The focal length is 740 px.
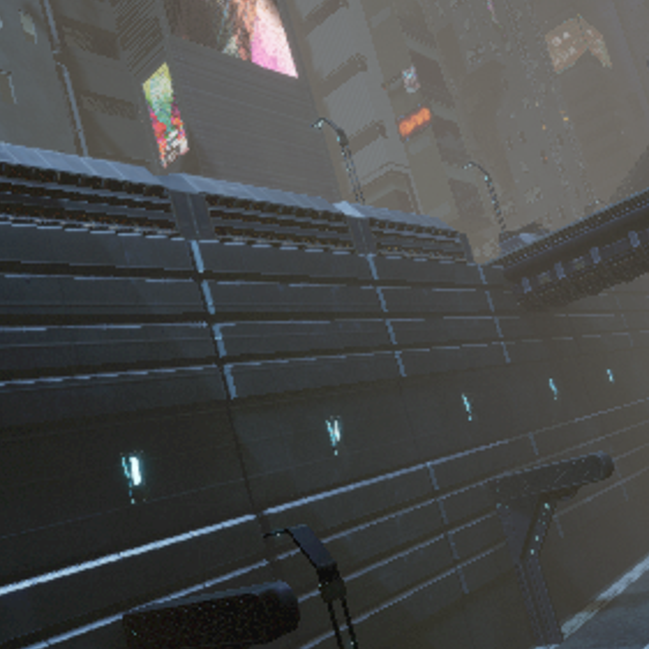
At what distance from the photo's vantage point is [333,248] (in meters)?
20.4

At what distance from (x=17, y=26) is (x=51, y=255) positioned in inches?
846

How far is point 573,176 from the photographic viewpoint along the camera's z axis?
77.9 metres

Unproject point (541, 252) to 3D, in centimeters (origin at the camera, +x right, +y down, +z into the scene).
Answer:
(754, -241, 2505)

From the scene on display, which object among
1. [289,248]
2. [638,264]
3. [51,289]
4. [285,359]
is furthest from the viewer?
[638,264]

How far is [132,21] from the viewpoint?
119 ft

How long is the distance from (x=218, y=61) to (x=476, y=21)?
47.2 metres

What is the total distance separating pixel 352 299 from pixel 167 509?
7.92m

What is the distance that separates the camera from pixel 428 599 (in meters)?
17.6

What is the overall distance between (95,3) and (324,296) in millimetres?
25220

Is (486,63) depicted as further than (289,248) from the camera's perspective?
Yes

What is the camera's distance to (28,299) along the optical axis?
1320cm

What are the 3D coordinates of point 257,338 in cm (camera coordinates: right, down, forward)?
(-141, 36, 1662)

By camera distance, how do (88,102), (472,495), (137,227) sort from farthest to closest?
(88,102)
(472,495)
(137,227)

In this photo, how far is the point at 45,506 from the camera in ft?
40.3

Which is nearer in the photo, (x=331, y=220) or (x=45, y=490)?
(x=45, y=490)

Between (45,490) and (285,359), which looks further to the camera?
(285,359)

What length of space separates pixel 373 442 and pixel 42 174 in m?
9.47

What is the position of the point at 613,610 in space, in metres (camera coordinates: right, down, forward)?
(8.94, 8.83, 21.44)

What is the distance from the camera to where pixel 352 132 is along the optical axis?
64169 mm

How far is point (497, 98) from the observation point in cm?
7730

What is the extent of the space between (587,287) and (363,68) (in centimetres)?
4461

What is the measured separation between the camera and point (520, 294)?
1026 inches
